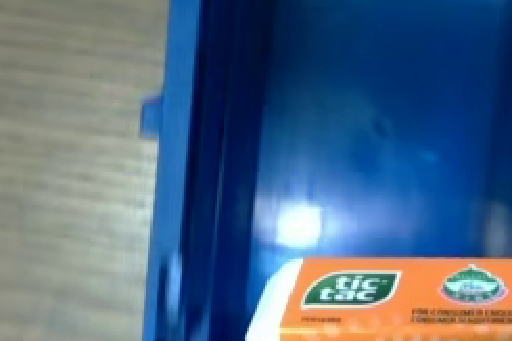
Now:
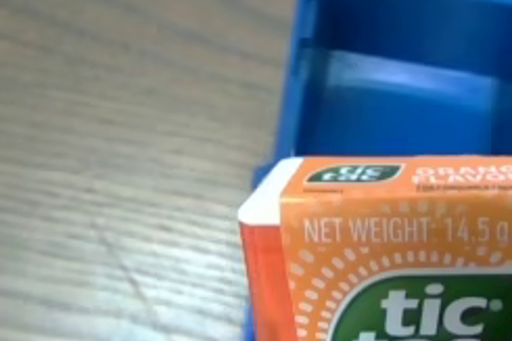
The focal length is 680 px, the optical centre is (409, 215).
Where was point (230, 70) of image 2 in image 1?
out of view
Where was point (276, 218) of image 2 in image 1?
moved
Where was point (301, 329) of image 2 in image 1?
moved
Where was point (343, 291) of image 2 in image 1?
moved
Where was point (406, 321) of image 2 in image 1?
moved
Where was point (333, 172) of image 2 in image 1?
moved
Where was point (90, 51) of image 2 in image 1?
out of view
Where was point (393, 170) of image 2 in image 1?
moved
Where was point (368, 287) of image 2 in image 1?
moved
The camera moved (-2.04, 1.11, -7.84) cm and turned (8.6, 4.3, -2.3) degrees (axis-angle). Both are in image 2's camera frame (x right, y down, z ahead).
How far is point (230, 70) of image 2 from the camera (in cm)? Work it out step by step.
Match in image 1: out of view, so can't triangulate
Depth by eye: about 31.5 cm
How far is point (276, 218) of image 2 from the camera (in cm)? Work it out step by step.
Match in image 1: it moved, so can't triangulate
Depth by eye: about 6.8 cm
